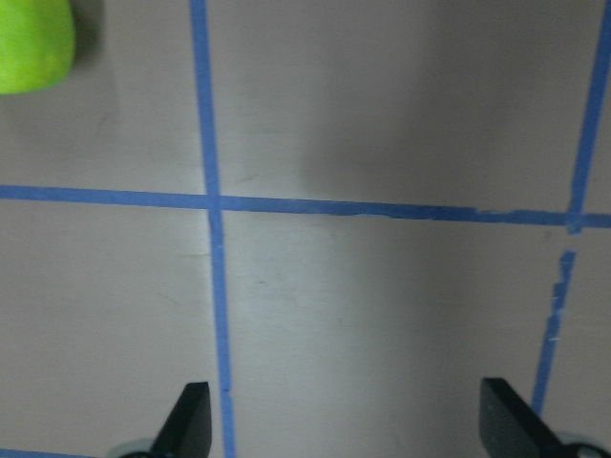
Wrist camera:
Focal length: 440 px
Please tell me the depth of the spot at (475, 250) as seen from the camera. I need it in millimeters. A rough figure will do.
302 millimeters
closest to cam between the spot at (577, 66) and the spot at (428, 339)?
the spot at (577, 66)
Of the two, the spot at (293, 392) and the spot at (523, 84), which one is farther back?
the spot at (293, 392)
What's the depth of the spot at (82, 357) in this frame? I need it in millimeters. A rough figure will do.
348 millimeters
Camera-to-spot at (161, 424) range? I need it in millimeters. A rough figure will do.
366 millimeters
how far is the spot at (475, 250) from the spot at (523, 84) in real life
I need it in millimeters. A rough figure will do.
109 millimeters
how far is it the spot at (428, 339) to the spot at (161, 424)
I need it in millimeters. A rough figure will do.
227 millimeters
